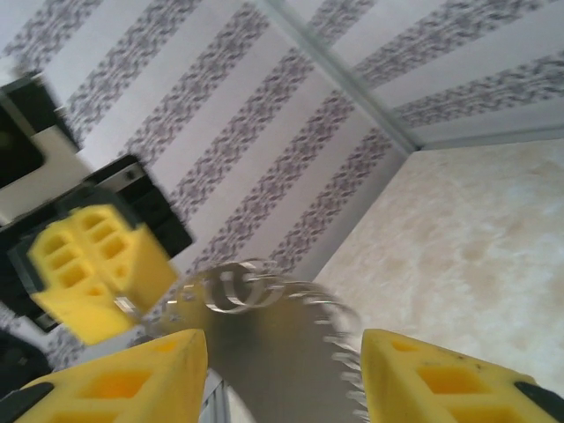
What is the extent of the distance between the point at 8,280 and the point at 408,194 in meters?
0.68

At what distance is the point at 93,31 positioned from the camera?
68.6 centimetres

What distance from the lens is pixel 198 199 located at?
777mm

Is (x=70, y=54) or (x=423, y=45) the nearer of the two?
(x=423, y=45)

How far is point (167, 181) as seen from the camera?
2.483ft

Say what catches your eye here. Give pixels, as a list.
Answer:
- keyring [231, 305]

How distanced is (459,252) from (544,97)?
257mm

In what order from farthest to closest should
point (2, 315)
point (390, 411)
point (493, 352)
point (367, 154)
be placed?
point (367, 154)
point (2, 315)
point (493, 352)
point (390, 411)

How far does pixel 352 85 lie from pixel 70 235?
763mm

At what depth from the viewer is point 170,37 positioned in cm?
72.0

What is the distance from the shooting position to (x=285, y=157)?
0.81 metres

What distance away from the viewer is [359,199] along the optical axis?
0.86 meters

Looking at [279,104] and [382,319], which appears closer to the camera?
[382,319]

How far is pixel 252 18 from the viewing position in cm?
75.2

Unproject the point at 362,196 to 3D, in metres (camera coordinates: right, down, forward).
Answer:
(0.199, -0.047, 0.859)

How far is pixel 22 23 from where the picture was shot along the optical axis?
2.152 feet

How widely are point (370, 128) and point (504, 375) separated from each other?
32.89 inches

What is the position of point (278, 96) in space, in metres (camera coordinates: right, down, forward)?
(-0.009, -0.270, 0.787)
